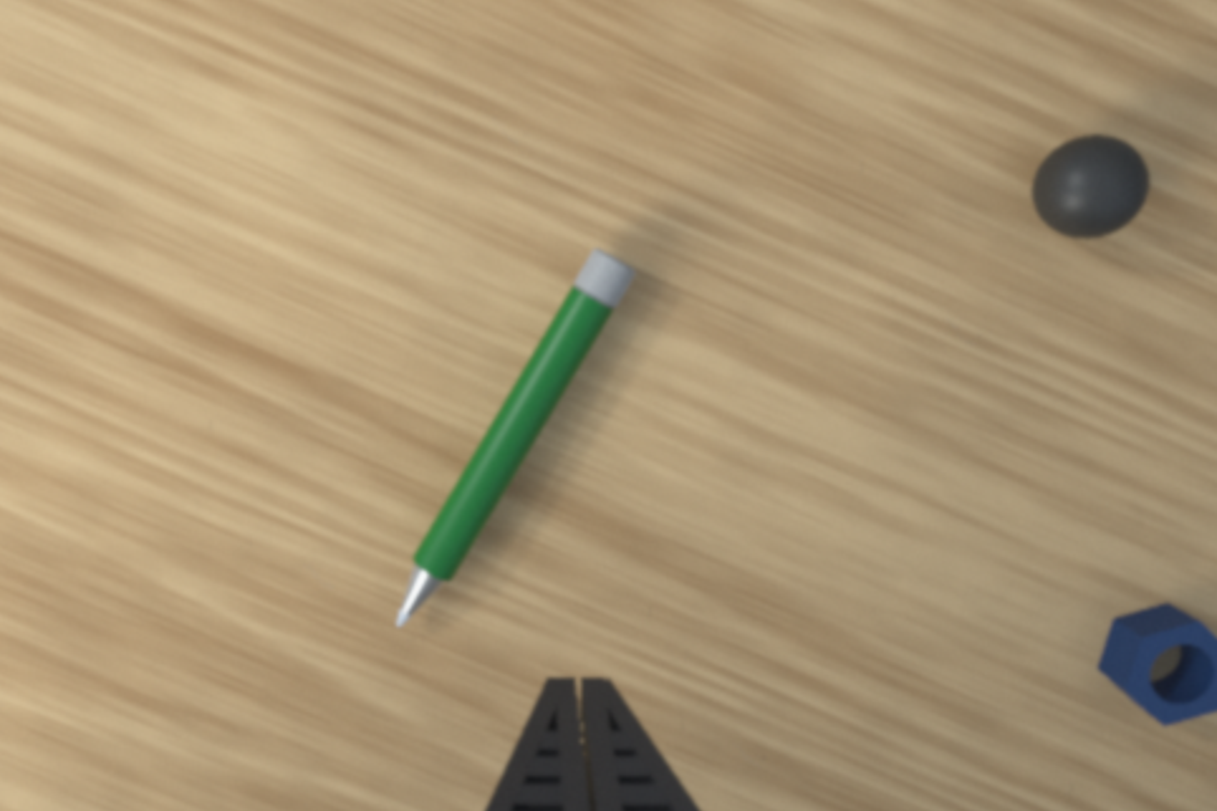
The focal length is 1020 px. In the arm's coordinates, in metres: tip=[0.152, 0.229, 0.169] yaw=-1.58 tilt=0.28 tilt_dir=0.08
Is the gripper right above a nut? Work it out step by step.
Nut: pixel (1182, 680)
Where the gripper would land: (549, 413)
Error right in the image ≈ 0.212 m
Error up in the image ≈ -0.088 m
Image right, in the arm's axes = (cos(yaw), sin(yaw)) = (cos(-1.58), sin(-1.58)) = (-0.009, -1.000)
Image up, in the arm's axes = (-sin(yaw), cos(yaw)) = (1.000, -0.009)
Move = error right × image right + error up × image up = 0.212 × (-0.009, -1.000) + (-0.088) × (1.000, -0.009) = (-0.090, -0.211) m
New position = tip + move = (0.152, 0.229) + (-0.090, -0.211) = (0.062, 0.018) m
Distance to move = √((-0.090)² + (-0.211)²) = 0.229 m
Lined up (within 0.02 m)? 0.229 ≥ 0.02, so no
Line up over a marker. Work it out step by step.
Marker: pixel (516, 428)
Where the gripper would land: (549, 413)
Error right in the image ≈ -0.010 m
Error up in the image ≈ -0.002 m
Image right, in the arm's axes = (cos(yaw), sin(yaw)) = (cos(-1.58), sin(-1.58)) = (-0.009, -1.000)
Image up, in the arm's axes = (-sin(yaw), cos(yaw)) = (1.000, -0.009)
Move = error right × image right + error up × image up = -0.010 × (-0.009, -1.000) + (-0.002) × (1.000, -0.009) = (-0.002, 0.010) m
New position = tip + move = (0.152, 0.229) + (-0.002, 0.010) = (0.150, 0.239) m
Distance to move = √((-0.002)² + 0.010²) = 0.010 m
Lined up before moving (within 0.02 m)? 0.010 < 0.02, so yes
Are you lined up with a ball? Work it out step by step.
Ball: pixel (1092, 185)
Where the gripper would land: (549, 413)
Error right in the image ≈ 0.155 m
Error up in the image ≈ 0.072 m
Image right, in the arm's axes = (cos(yaw), sin(yaw)) = (cos(-1.58), sin(-1.58)) = (-0.009, -1.000)
Image up, in the arm's axes = (-sin(yaw), cos(yaw)) = (1.000, -0.009)
Move = error right × image right + error up × image up = 0.155 × (-0.009, -1.000) + 0.072 × (1.000, -0.009) = (0.071, -0.156) m
New position = tip + move = (0.152, 0.229) + (0.071, -0.156) = (0.223, 0.073) m
Distance to move = √(0.071² + (-0.156)²) = 0.171 m
Lined up (within 0.02 m)? 0.171 ≥ 0.02, so no
